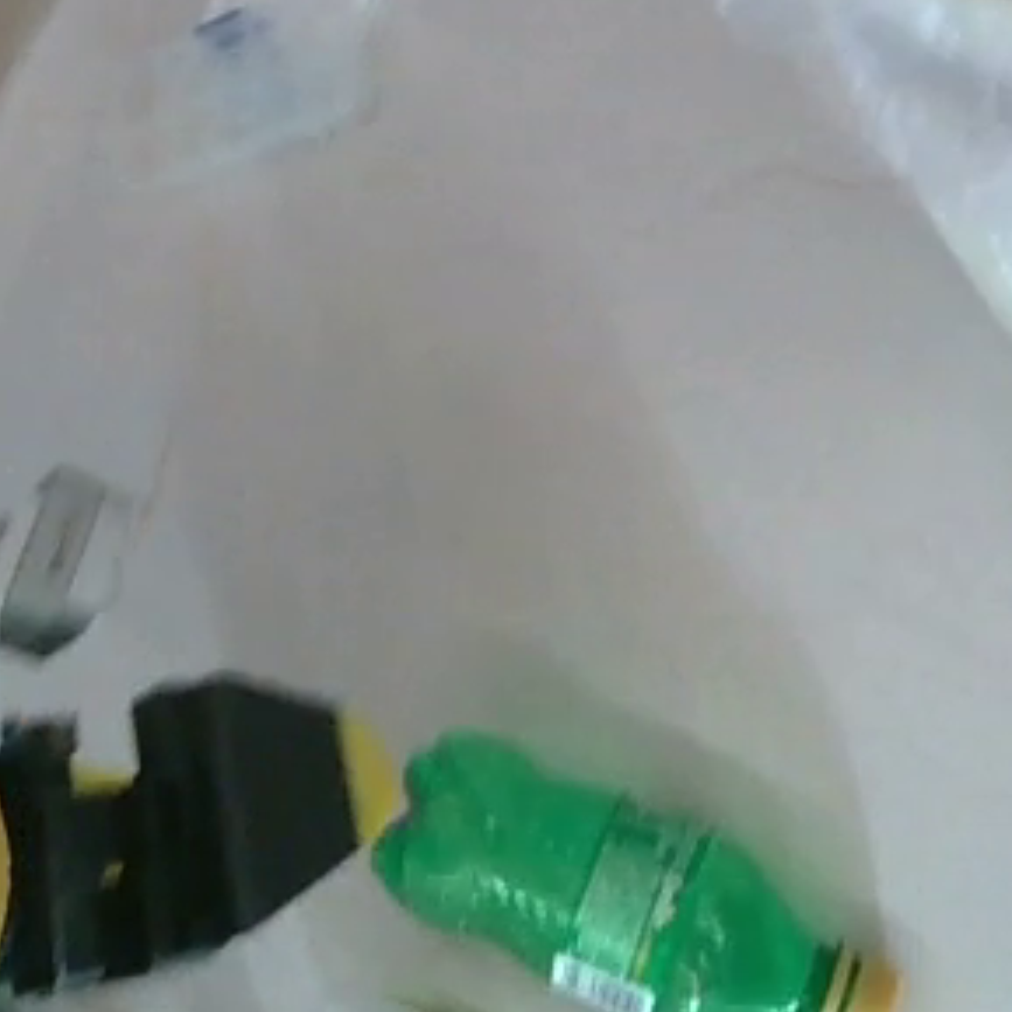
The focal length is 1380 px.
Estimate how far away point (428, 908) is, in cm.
43.1
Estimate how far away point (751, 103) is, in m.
0.532
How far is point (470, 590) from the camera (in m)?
0.514
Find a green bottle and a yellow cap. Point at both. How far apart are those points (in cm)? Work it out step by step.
Green bottle: pixel (625, 901), depth ~ 40.0 cm
Yellow cap: pixel (866, 982), depth ~ 40.4 cm
Offset in the image plane ~ 7.6 cm
Depth offset = 40.4 - 40.0 = 0.4 cm
Total distance = sqrt(offset in the image plane**2 + depth offset**2) = sqrt(7.6**2 + 0.4**2) = 7.6 cm
